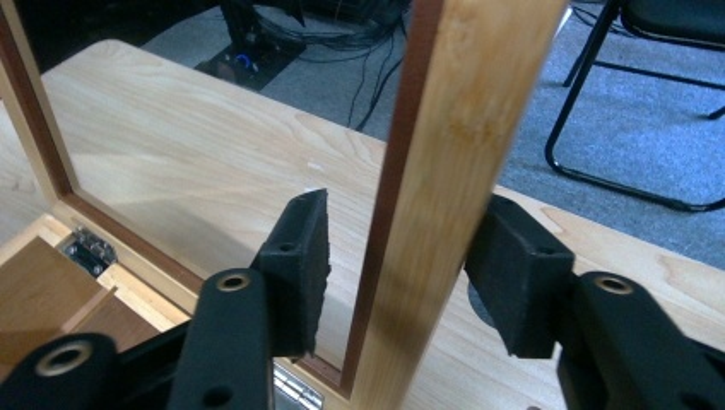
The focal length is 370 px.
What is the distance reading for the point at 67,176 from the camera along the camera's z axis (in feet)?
0.67

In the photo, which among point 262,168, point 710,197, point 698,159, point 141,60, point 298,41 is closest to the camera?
point 262,168

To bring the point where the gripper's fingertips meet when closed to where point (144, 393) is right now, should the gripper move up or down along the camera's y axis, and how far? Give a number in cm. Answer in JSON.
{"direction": "down", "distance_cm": 2.4}

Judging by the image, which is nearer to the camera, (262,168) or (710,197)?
(262,168)

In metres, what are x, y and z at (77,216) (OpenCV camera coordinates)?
(-0.157, 0.006, 0.203)

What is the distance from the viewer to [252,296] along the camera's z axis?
65 mm

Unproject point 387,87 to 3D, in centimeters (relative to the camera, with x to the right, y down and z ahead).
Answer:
(8.9, -41.1, 130.9)

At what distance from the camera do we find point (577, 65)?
113.6 centimetres

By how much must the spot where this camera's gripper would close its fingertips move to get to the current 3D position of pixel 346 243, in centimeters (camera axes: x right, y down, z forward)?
(-2.0, 2.2, 16.4)

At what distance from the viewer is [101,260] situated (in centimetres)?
19.7

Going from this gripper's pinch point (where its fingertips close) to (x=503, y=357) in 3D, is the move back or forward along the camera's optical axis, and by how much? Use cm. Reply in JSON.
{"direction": "forward", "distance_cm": 11.0}

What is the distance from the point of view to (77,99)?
1.317 ft

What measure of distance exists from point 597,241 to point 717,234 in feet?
3.10

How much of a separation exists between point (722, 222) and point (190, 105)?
120.1 centimetres

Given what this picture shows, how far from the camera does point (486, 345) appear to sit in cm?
22.7

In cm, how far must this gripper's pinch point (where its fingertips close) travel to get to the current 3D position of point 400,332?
3.1

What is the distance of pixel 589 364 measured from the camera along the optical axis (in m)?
0.07

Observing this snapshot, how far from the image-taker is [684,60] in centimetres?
127.0

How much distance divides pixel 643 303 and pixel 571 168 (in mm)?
1130

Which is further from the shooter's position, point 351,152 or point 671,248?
point 671,248

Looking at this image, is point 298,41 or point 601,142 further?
point 298,41

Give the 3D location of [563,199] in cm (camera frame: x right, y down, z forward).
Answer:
(53.9, -1.5, 99.1)

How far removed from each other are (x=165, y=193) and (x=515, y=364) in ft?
0.97

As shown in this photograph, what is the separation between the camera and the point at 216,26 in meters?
1.34

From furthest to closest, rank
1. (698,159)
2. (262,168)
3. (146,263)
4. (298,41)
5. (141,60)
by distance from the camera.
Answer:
(298,41) > (698,159) > (141,60) > (262,168) > (146,263)

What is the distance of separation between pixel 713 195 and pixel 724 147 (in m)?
0.19

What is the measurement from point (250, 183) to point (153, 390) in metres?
0.27
